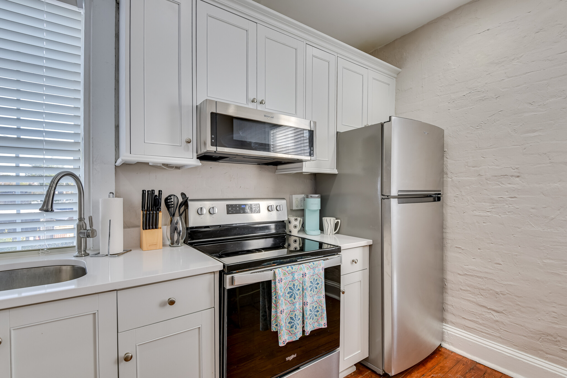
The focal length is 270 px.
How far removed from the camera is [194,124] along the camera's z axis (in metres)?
1.58

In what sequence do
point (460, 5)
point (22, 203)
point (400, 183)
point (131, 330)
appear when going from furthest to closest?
point (460, 5) → point (400, 183) → point (22, 203) → point (131, 330)

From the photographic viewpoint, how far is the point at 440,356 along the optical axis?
2.10 metres

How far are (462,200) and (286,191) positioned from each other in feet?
4.64

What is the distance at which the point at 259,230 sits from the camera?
203 centimetres

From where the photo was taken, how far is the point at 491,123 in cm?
202

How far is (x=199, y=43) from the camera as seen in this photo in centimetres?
158

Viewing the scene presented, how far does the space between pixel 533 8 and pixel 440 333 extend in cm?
245

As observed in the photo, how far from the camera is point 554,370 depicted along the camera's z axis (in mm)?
1700

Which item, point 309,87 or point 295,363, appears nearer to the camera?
point 295,363

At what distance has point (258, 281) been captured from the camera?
135 cm

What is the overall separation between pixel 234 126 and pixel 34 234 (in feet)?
3.93

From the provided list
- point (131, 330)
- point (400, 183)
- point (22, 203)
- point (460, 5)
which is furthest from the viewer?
point (460, 5)

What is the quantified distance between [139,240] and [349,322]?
146 cm

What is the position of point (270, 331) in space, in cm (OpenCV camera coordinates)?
(-6, 73, 138)

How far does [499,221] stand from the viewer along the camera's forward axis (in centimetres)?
196

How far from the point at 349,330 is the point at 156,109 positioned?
1820mm

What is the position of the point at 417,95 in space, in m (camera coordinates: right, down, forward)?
(1.24, -0.86, 2.49)

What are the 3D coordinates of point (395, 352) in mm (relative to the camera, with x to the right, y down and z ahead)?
(754, 1102, 1823)

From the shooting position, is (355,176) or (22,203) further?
(355,176)

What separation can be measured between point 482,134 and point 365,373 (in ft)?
6.42

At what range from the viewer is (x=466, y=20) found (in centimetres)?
217

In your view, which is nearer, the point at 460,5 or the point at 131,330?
the point at 131,330
